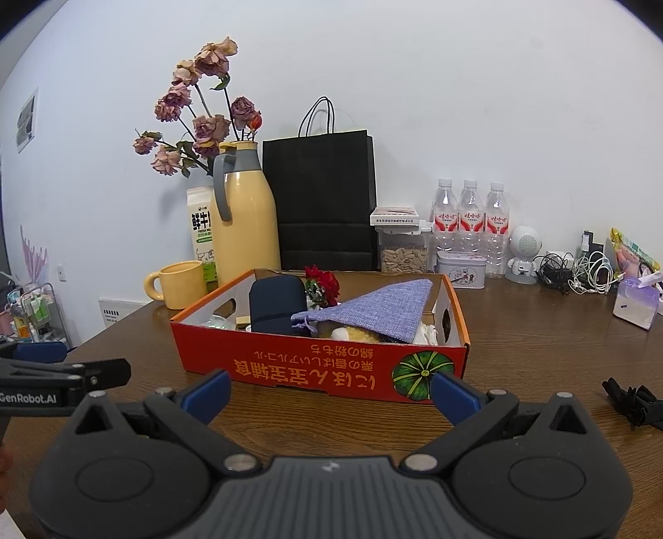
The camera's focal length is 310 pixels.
<question>Determine whether the spot at pixel (265, 427) or the spot at pixel (213, 59) is closer to the camera.</question>
<answer>spot at pixel (265, 427)</answer>
<question>Compute the depth of the spot at pixel (315, 165) in camera coordinates. Report lengths in cm. Number only.</question>
<answer>61.9</answer>
<question>What's the camera's distance to the spot at pixel (410, 196) in cm? Number only.</question>
<answer>69.1</answer>
<question>Estimate how far from the lens the spot at pixel (473, 342) is. Report lengths in cm. Number only.</question>
<answer>39.6</answer>
